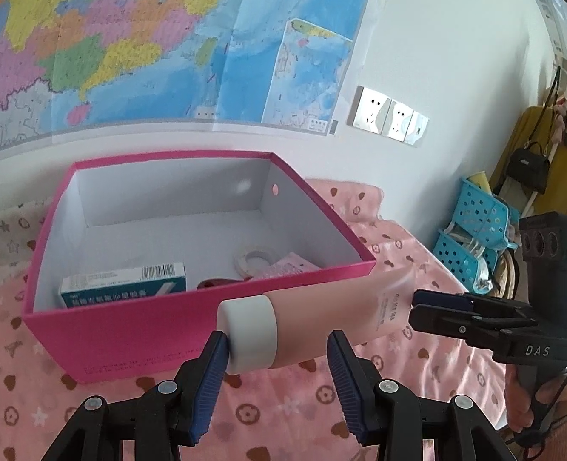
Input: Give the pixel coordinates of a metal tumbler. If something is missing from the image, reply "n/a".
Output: n/a
Input: pink box visible?
Output: yes
Input: Is a white cap in the frame?
Output: yes
Input: Tell me if the surface at (326, 120) is nearer to the camera than 20 in.
Output: yes
Input: What is the depth value of the pink tube at (320, 319)? Reply in plain English. If something is missing from the image, reply "n/a".
Output: The distance from the camera to the pink tube at (320, 319) is 5.1 in.
